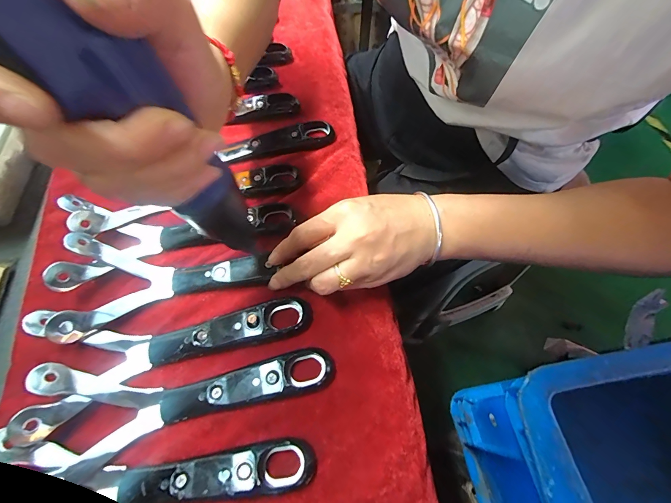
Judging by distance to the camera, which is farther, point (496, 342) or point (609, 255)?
point (496, 342)

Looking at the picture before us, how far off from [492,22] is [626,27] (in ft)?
0.22

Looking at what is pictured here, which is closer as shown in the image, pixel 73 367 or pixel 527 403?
pixel 527 403

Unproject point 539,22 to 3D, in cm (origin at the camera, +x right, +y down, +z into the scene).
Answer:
(11.3, -12.7, 17.5)

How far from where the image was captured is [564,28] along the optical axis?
172mm

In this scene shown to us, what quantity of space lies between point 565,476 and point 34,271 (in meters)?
0.42

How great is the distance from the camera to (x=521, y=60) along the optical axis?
19.6cm

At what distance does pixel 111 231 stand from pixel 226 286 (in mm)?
118

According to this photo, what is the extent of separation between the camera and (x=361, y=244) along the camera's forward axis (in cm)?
21.7

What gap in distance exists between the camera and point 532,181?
37.1cm

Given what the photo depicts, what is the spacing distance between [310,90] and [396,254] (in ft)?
0.87

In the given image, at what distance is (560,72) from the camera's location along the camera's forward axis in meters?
0.19

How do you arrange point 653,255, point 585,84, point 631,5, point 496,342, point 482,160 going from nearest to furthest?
point 631,5, point 585,84, point 653,255, point 482,160, point 496,342

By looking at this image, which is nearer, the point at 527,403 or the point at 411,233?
the point at 527,403

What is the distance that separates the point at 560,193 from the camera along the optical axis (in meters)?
0.26

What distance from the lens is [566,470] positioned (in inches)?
6.63

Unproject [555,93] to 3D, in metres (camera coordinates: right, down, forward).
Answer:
(0.145, -0.104, 0.209)

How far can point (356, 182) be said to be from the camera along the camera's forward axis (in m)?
0.34

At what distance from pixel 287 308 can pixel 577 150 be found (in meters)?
0.36

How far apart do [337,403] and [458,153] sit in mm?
292

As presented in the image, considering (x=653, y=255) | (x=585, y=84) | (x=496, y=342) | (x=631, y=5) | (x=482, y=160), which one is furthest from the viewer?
(x=496, y=342)

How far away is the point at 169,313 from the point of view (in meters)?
0.26

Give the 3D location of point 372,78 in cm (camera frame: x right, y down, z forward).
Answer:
(5.5, -25.6, 47.1)
